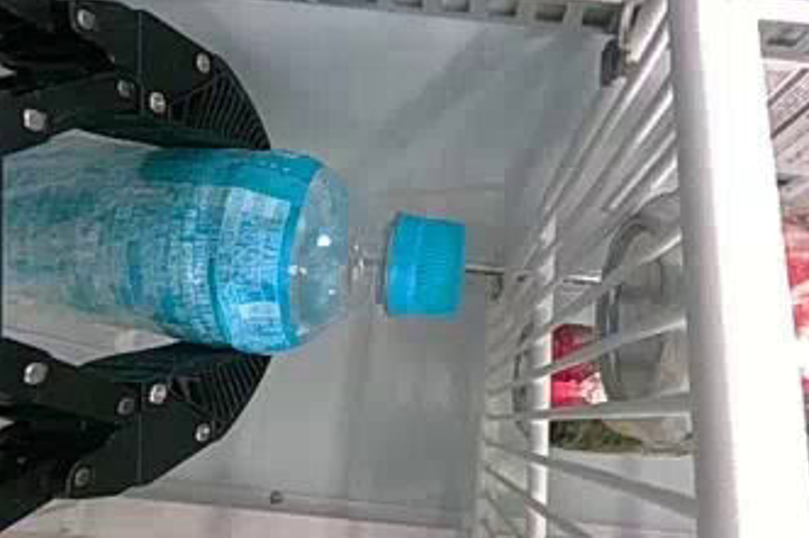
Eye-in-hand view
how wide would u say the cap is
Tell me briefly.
My estimate is 24 mm.
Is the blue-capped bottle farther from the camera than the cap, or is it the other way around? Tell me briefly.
The cap is the farther one.
